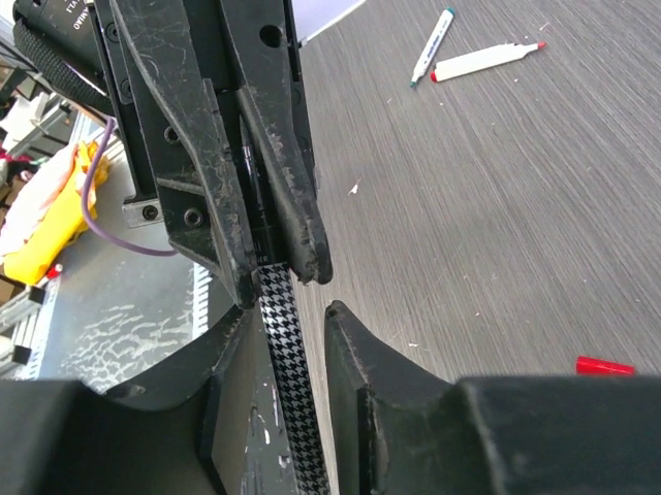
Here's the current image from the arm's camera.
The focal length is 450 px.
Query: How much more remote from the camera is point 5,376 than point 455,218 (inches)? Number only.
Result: 11.7
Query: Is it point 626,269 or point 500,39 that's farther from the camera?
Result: point 500,39
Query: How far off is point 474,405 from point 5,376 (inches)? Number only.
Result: 35.5
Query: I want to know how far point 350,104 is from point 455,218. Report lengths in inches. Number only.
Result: 9.2
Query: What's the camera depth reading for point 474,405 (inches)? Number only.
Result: 1.3
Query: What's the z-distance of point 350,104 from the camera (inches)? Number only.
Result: 22.2
